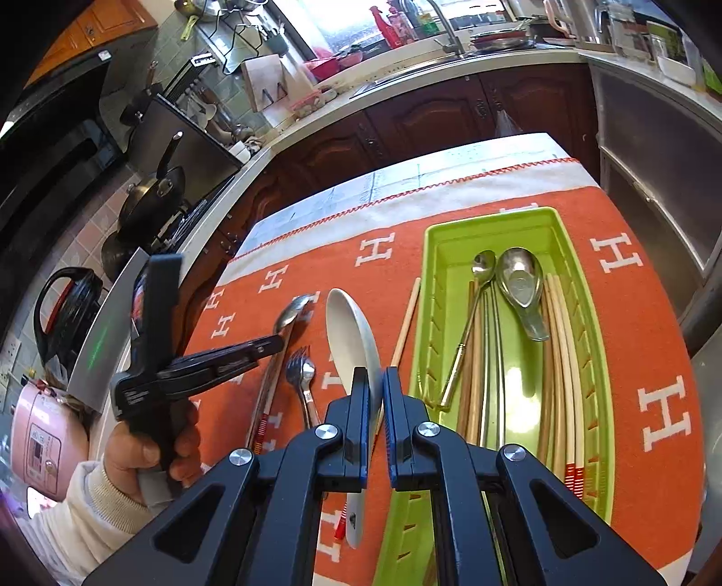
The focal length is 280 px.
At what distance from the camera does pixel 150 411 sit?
0.142 meters

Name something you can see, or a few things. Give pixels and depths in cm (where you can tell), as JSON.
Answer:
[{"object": "white ceramic spoon", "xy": [350, 334]}, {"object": "chopstick", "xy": [406, 318], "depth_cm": 24.5}, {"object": "green tray", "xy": [492, 221], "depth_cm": 21.2}, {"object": "fork", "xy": [303, 370], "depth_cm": 25.5}, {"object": "small steel spoon", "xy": [483, 264], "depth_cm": 22.8}, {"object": "steel soup spoon", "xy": [524, 289], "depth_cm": 19.3}]

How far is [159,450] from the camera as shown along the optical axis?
0.461 feet

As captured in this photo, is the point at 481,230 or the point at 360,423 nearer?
the point at 360,423

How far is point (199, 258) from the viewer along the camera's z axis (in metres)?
0.547

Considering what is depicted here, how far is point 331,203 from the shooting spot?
47.3cm

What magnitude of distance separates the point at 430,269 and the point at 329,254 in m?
0.190

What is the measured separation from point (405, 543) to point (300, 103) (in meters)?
1.362

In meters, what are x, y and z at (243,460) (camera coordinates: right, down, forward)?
(-0.036, 0.041, 0.062)

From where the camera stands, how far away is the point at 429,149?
0.768 m

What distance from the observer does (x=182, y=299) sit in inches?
19.56

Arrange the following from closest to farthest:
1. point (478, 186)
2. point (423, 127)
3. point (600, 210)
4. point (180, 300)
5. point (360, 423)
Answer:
point (360, 423) < point (600, 210) < point (478, 186) < point (180, 300) < point (423, 127)

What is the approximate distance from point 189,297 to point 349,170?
657 millimetres

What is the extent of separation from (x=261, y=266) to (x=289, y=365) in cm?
25.2

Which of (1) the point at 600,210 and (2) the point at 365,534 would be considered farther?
(1) the point at 600,210

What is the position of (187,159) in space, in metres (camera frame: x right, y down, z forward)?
(-0.657, -0.534, 0.709)

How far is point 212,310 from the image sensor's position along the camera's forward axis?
45.9cm

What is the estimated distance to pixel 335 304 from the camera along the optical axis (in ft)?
0.510
